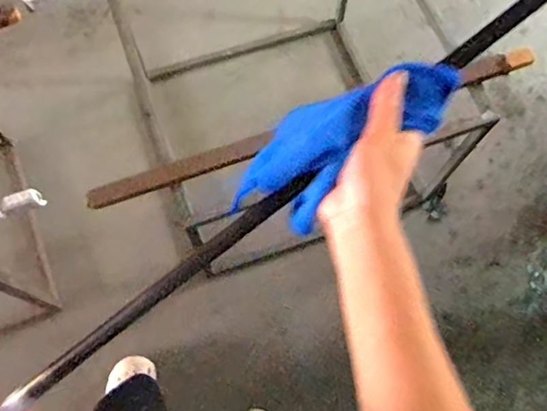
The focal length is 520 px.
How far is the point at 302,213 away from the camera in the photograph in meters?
0.429

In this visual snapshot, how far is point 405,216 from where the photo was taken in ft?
4.704

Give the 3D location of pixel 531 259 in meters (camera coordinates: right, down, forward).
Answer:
(0.704, 0.148, 1.406)

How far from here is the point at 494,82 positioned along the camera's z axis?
59.52 inches

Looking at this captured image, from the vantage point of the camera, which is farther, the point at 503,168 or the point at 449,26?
the point at 449,26

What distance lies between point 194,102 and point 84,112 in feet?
1.051

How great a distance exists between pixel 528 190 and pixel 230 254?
842 mm

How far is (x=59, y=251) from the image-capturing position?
136.0cm

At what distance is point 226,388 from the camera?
54.46 inches

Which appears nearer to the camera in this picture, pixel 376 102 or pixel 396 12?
pixel 376 102

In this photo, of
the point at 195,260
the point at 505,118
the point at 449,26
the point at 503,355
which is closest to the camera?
the point at 195,260

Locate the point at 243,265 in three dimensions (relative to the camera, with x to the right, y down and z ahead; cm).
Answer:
(-8.1, 16.3, 140.4)

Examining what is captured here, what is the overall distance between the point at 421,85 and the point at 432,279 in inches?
45.56

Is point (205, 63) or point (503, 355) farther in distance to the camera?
point (205, 63)

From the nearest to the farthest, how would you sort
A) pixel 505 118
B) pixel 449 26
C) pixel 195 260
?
pixel 195 260 < pixel 505 118 < pixel 449 26

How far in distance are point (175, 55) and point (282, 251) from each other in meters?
0.729

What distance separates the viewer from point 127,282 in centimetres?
135.4

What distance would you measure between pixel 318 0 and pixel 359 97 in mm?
1382

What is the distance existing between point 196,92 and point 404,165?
49.49 inches

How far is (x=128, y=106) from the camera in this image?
4.875 feet

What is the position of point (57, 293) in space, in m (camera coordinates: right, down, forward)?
(-0.561, 0.228, 1.339)

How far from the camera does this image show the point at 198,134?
1.597m

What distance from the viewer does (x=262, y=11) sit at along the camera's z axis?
1.658 metres
